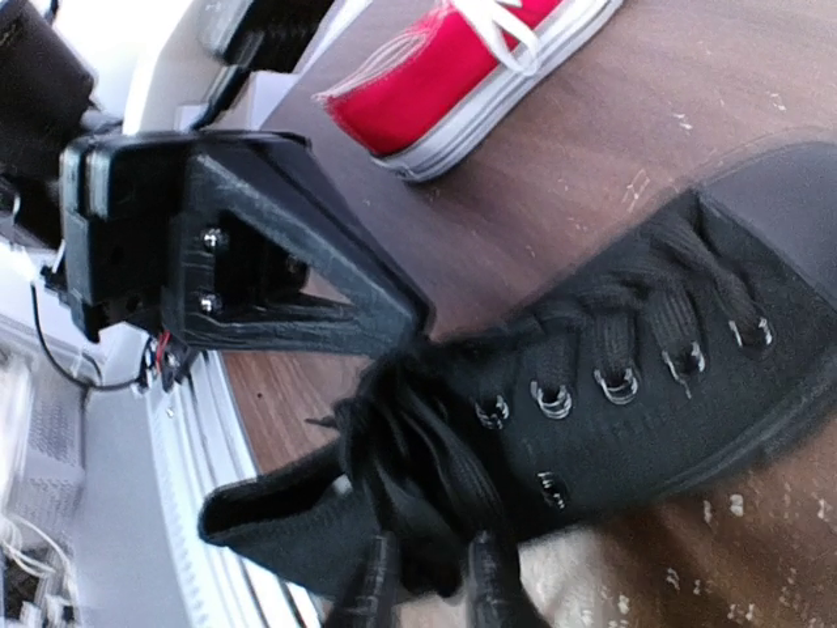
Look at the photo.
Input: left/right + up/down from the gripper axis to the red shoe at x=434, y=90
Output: 3 mm to the right, then 107 mm up.
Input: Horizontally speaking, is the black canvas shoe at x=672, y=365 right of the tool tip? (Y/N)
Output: Y.
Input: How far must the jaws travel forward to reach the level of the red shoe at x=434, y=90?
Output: 180 mm.
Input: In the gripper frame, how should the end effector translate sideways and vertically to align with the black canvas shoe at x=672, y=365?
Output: 56 mm to the right, then 38 mm up.
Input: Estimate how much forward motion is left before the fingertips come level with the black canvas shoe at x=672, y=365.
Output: 17 mm.
